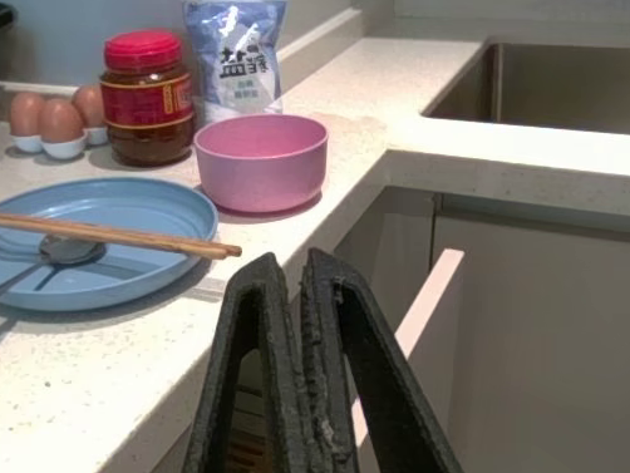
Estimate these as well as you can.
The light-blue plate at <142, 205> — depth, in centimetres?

70.1 cm

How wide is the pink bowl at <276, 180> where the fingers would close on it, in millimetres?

107 mm

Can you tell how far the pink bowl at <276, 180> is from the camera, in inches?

26.3 in

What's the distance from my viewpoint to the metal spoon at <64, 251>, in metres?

0.615 m

